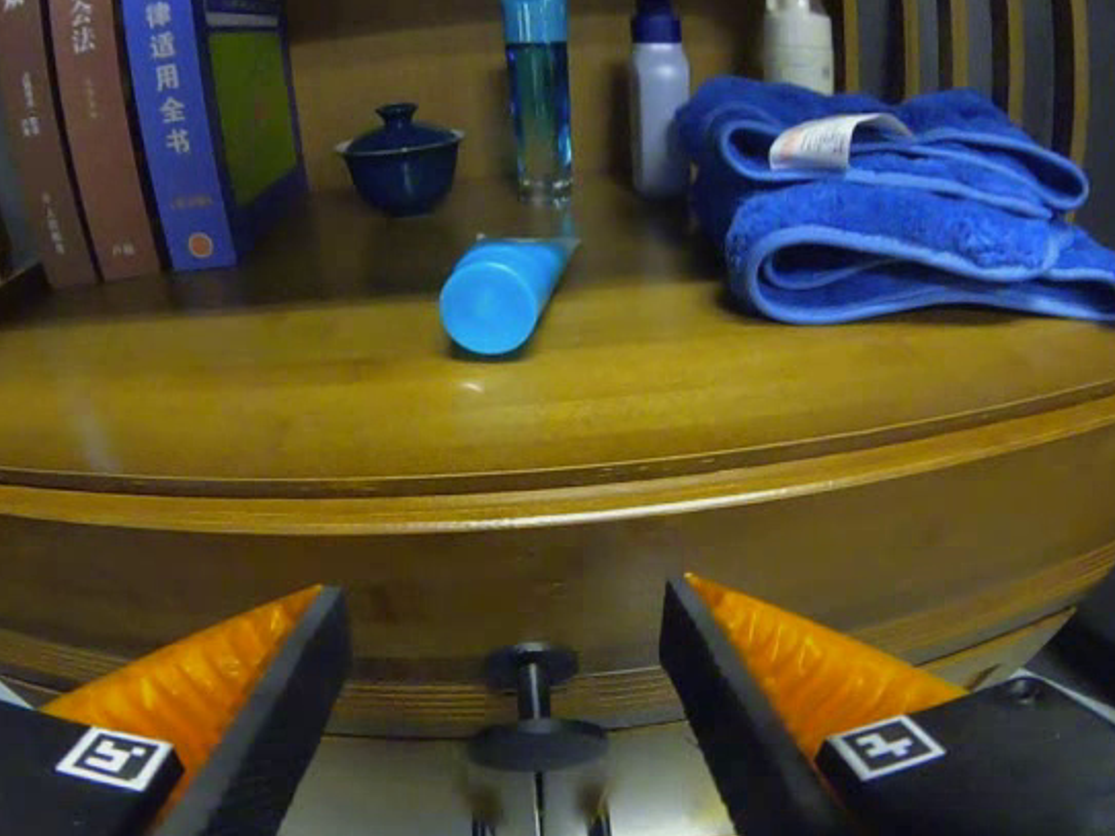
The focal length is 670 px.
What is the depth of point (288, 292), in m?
0.277
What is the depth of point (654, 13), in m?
0.330
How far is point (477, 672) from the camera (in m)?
0.155
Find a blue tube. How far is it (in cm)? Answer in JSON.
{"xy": [502, 292], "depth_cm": 19.5}
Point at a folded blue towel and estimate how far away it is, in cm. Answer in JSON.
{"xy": [896, 208], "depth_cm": 18.2}
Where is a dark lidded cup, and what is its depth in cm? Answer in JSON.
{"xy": [401, 157], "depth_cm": 34.4}
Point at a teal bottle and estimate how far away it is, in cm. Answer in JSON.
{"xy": [536, 91], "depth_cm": 35.1}
